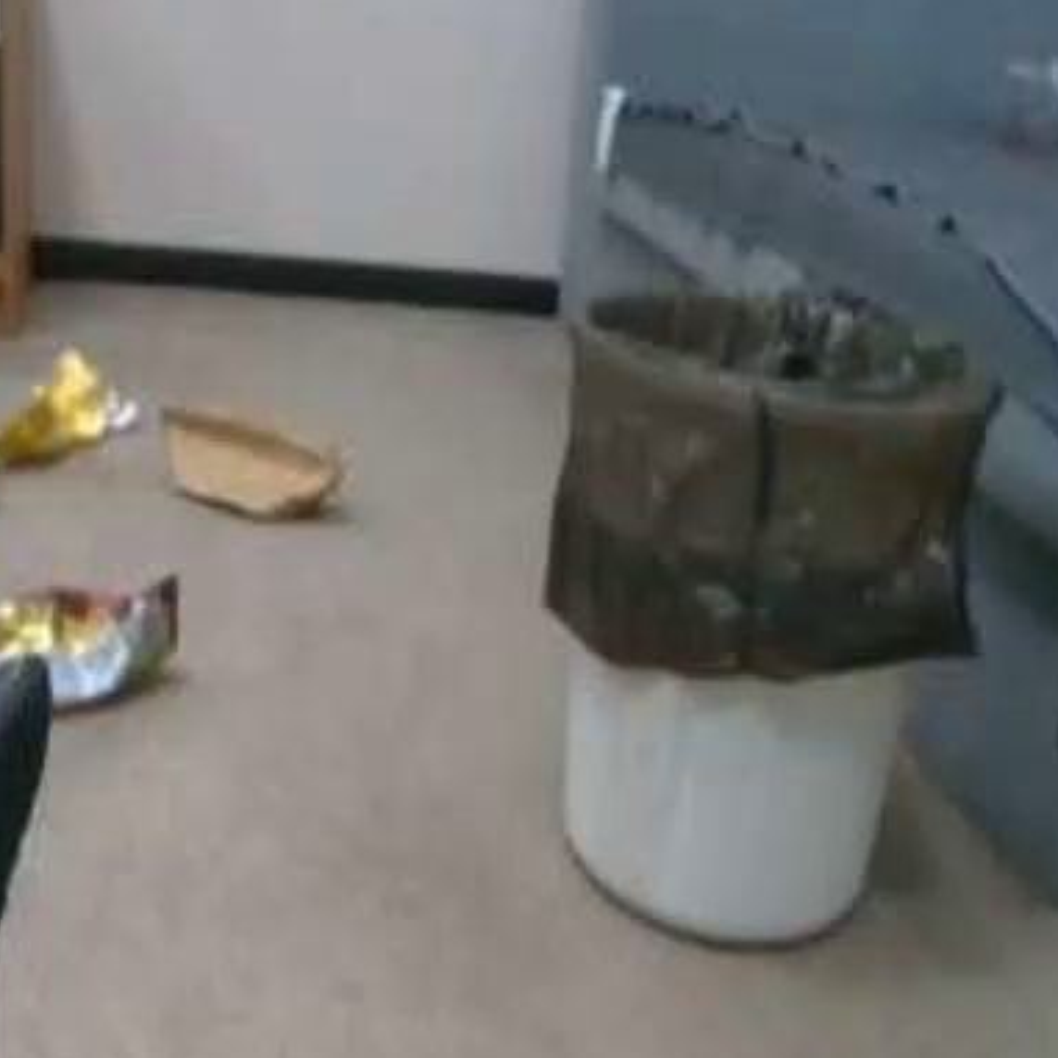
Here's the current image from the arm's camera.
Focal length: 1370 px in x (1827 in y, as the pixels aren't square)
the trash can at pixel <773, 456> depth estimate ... 0.702 meters
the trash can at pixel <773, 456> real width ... 0.239 meters
